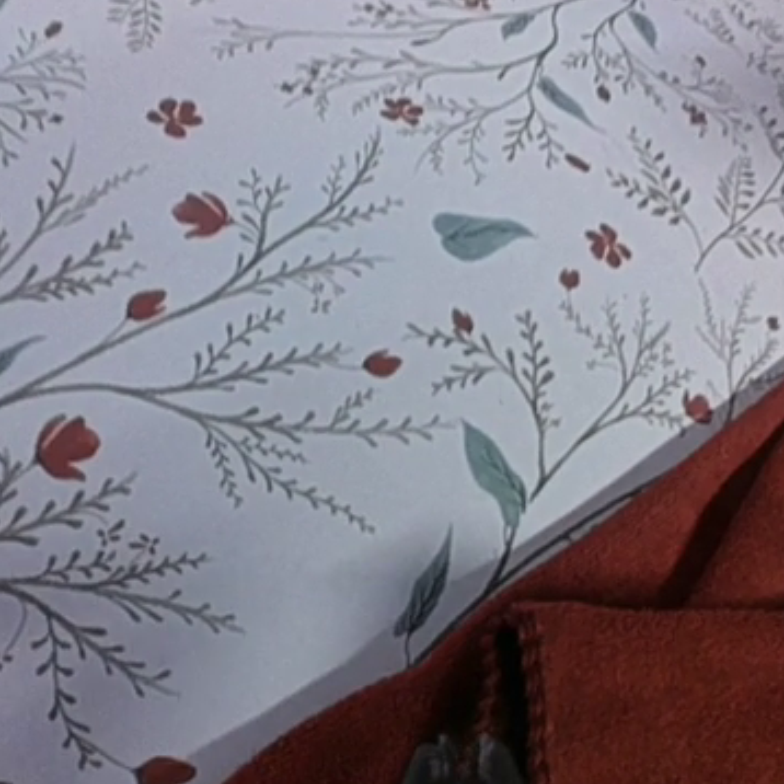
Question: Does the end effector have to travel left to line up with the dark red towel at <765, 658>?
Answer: No.

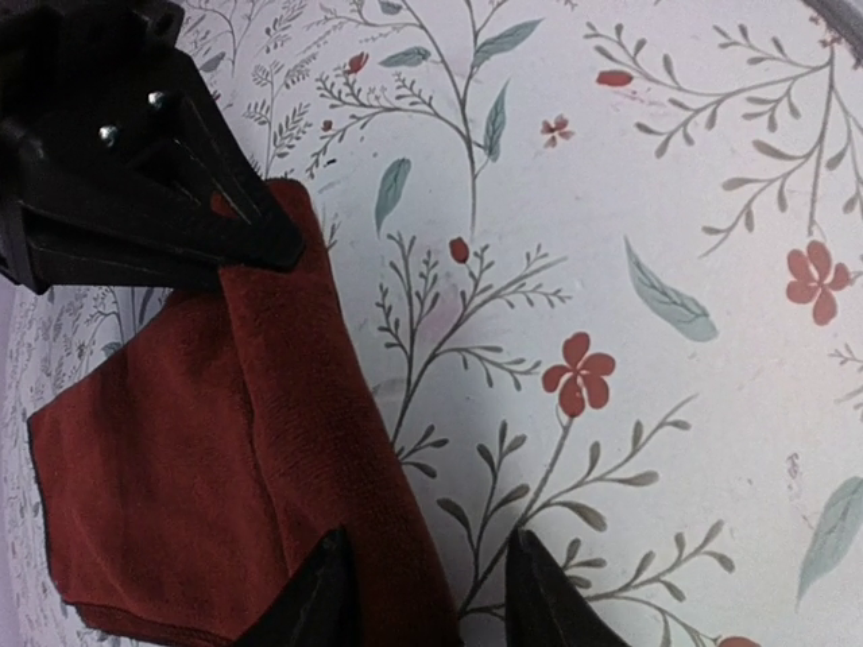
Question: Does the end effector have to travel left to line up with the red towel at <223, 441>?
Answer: Yes.

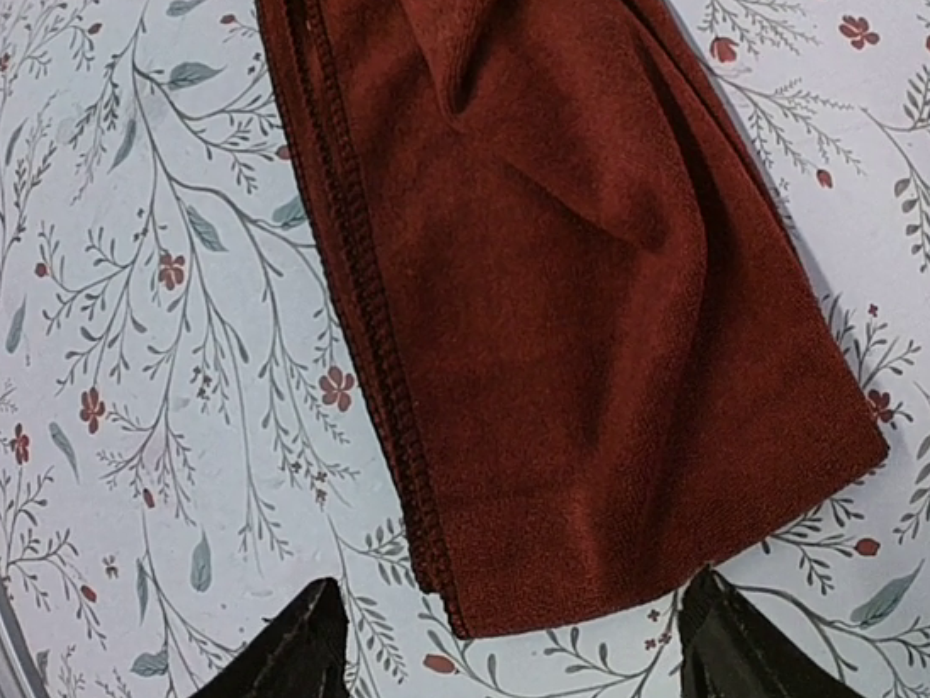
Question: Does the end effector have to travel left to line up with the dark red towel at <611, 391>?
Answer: No.

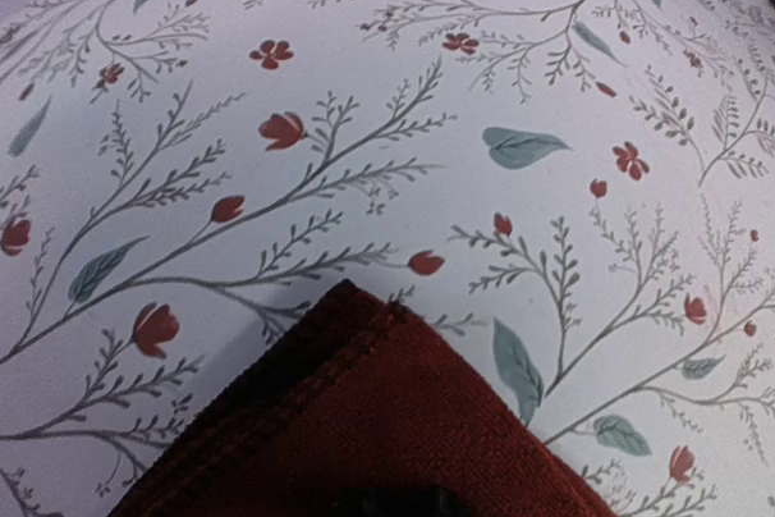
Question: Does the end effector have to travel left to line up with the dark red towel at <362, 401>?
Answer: Yes.

